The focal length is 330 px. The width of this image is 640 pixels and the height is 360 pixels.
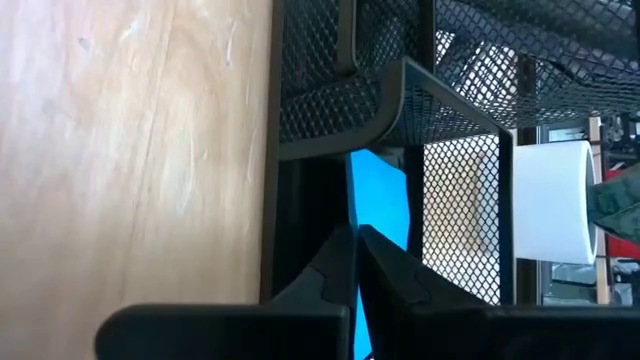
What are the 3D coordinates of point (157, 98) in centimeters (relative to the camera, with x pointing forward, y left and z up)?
(9.6, 4.9, 2.5)

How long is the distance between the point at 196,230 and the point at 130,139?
0.109 ft

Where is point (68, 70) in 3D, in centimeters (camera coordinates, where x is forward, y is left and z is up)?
(8.1, 6.4, 2.8)

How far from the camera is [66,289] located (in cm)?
7.9

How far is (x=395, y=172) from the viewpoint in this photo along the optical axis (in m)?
0.166

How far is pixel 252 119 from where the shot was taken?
0.388 feet

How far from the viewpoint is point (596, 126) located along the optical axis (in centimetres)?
201.9

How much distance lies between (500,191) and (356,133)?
0.333ft

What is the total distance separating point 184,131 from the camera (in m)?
0.101

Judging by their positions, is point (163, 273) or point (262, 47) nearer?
point (163, 273)

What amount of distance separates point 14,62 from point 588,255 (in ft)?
1.057

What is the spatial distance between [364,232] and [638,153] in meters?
2.925

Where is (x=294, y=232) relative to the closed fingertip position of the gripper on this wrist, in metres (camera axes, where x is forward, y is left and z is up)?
(0.011, 0.021, 0.000)

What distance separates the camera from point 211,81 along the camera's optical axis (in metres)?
0.107

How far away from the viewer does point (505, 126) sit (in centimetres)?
14.5

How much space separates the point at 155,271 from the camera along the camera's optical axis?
0.308 ft

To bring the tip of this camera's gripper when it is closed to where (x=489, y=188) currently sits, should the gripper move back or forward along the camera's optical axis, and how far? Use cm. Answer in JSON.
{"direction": "forward", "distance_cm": 4.8}

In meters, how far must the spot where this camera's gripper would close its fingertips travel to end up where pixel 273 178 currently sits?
0.035

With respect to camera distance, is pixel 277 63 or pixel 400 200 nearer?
pixel 277 63

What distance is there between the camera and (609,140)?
2.168 metres

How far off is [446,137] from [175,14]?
129 mm

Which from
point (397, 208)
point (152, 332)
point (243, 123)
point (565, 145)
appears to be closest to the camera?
point (152, 332)

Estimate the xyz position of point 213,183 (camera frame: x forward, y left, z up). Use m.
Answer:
(0.107, 0.036, -0.001)

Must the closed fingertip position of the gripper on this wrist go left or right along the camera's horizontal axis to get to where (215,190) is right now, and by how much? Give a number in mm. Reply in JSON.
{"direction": "left", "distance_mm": 46}

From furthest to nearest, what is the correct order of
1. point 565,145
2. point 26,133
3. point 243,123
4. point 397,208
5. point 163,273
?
point 565,145 > point 397,208 > point 243,123 > point 163,273 > point 26,133

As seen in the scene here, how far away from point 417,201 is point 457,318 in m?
0.143

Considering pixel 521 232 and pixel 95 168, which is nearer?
pixel 95 168
